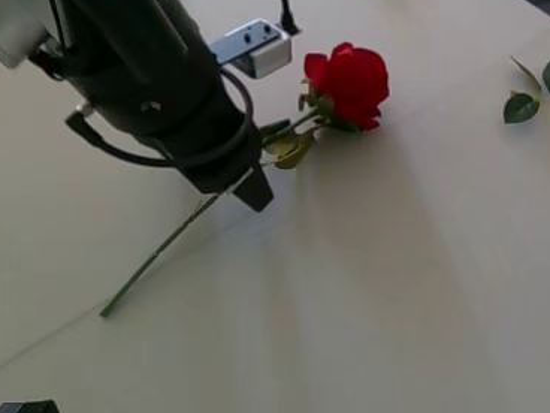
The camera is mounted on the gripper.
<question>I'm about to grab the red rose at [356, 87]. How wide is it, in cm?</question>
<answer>Probably around 7.7 cm.</answer>
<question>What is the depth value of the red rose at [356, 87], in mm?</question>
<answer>About 504 mm from the camera.</answer>
